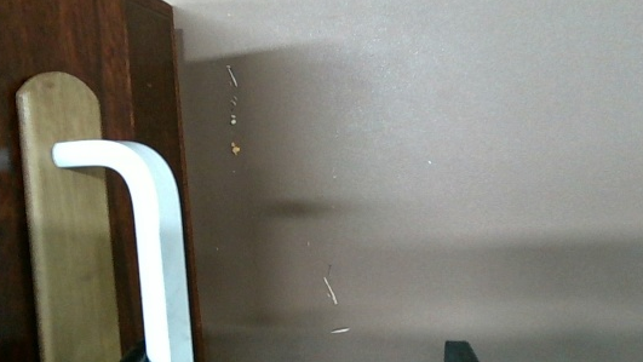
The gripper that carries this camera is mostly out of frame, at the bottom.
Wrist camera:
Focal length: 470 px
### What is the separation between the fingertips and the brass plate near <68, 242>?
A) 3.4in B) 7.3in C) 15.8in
A

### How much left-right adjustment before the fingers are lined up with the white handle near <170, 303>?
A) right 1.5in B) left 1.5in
B

